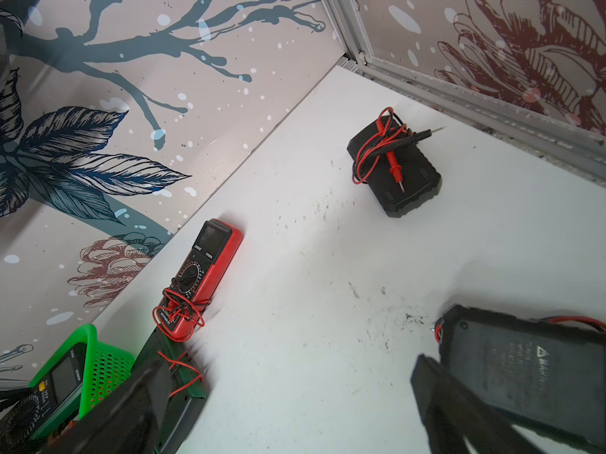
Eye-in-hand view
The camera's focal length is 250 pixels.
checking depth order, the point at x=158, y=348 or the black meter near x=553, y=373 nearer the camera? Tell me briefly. The black meter near x=553, y=373.
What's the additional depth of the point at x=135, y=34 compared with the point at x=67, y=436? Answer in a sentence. Depth difference is 34.7 cm.
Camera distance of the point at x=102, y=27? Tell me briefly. 38.3 cm or so.
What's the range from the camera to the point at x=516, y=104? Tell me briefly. Close to 34.2 cm.
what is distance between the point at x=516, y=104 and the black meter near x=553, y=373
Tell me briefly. Best guess: 31.2 cm.
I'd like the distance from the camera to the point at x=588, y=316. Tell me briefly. Approximately 19.4 cm.
